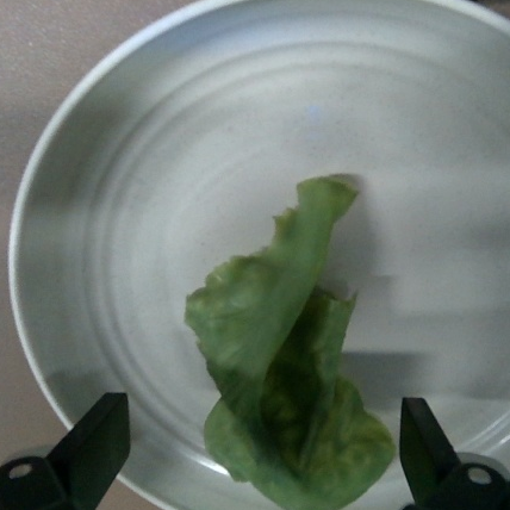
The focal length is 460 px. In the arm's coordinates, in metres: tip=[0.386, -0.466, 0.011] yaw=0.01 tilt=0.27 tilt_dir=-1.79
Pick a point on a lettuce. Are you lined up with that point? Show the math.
Lettuce: pixel (285, 400)
Spot straight below the gripper: (265, 419)
Error right in the picture: about 0.009 m
Error up in the picture: about 0.022 m
Picture right, in the arm's axes = (cos(yaw), sin(yaw)) = (cos(0.01), sin(0.01)) = (1.000, 0.010)
Picture up, in the arm's axes = (-sin(yaw), cos(yaw)) = (-0.010, 1.000)
Move = error right * picture right + error up * picture up = 0.009 * (1.000, 0.010) + 0.022 * (-0.010, 1.000) = (0.009, 0.022) m
Target = tip + move = (0.386, -0.466) + (0.009, 0.022) = (0.395, -0.444) m
Distance to move = sqrt(0.009^2 + 0.022^2) = 0.024 m
Lined up (within 0.02 m)? 0.024 >= 0.02, so no
